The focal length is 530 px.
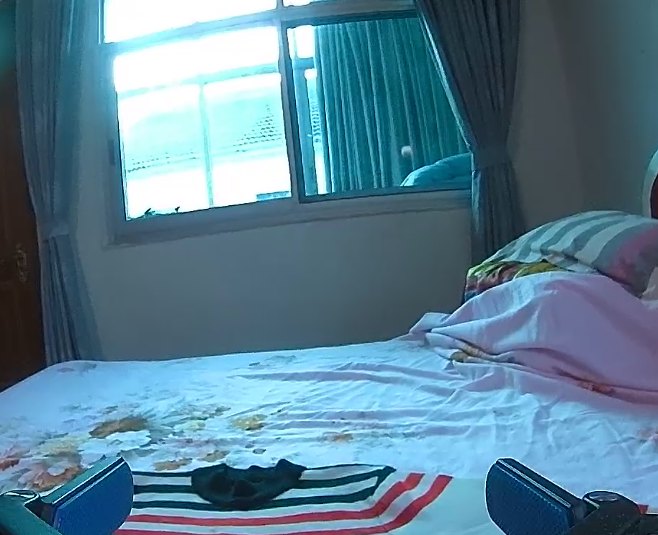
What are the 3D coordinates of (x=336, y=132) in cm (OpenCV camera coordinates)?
(3.7, -61.1, 238.3)

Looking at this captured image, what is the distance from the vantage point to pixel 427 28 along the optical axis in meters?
2.109

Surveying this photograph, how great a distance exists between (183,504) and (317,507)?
17.6 centimetres

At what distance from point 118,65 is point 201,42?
0.430m

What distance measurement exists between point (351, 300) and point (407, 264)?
0.275 m

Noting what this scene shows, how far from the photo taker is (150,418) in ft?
3.247

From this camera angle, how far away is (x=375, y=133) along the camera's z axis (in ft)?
7.788

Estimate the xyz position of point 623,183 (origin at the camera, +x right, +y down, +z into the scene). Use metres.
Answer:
(1.072, -0.332, 1.752)

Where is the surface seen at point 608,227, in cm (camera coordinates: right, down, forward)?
(62.1, -10.4, 108.7)

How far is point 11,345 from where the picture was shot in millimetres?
2304

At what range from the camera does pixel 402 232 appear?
2218 mm

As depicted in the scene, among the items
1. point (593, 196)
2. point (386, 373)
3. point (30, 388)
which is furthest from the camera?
point (593, 196)

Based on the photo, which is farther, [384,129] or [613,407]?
[384,129]

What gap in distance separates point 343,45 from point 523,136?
2.953 feet

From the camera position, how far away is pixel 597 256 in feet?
3.373

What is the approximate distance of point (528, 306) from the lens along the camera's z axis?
0.995 m

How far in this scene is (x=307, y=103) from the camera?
2.377 meters

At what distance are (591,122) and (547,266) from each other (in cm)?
116.8

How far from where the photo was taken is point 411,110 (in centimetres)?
235.9

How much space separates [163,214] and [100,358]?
70.2 cm

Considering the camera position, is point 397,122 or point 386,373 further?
point 397,122

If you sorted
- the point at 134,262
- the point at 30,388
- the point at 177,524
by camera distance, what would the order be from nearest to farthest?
the point at 177,524 < the point at 30,388 < the point at 134,262
